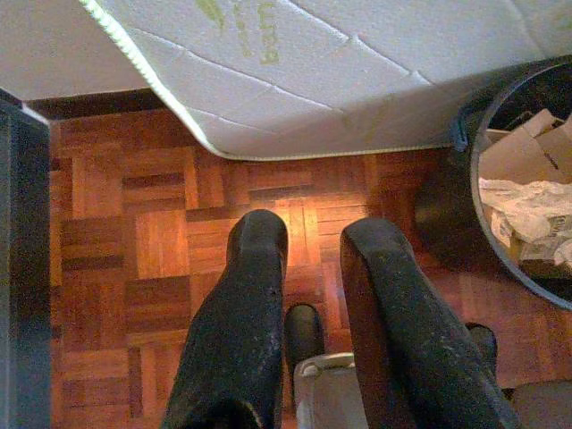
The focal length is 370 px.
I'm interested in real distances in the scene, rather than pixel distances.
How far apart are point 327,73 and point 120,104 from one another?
0.473 metres

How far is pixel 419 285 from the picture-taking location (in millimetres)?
68

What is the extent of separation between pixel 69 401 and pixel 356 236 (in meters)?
0.782

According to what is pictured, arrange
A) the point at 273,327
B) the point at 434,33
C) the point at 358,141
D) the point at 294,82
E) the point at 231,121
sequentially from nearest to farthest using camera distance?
1. the point at 273,327
2. the point at 434,33
3. the point at 294,82
4. the point at 231,121
5. the point at 358,141

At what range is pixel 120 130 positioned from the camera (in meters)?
0.701

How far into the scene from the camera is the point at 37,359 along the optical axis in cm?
63.5

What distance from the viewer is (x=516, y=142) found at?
0.484 metres

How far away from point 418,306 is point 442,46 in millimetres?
355

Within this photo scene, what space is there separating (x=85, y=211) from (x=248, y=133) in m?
0.385

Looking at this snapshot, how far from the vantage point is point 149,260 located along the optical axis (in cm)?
67.5

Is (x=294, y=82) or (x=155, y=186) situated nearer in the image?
(x=294, y=82)

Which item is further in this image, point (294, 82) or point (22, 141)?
point (22, 141)

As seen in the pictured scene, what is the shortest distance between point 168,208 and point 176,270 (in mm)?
117

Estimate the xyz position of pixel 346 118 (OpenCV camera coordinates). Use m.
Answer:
(0.081, -0.135, 0.504)

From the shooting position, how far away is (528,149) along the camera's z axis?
1.598 ft

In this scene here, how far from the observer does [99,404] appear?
656mm

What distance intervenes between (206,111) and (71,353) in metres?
0.537

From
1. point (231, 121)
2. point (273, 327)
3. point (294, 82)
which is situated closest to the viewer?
point (273, 327)

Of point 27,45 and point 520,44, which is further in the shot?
point 27,45

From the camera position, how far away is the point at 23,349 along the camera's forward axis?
0.612 meters

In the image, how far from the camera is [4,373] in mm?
581

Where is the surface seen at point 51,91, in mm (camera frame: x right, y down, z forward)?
(-411, -214, 618)

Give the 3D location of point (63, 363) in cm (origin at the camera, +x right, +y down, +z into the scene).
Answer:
(-41.8, 27.5, 66.3)
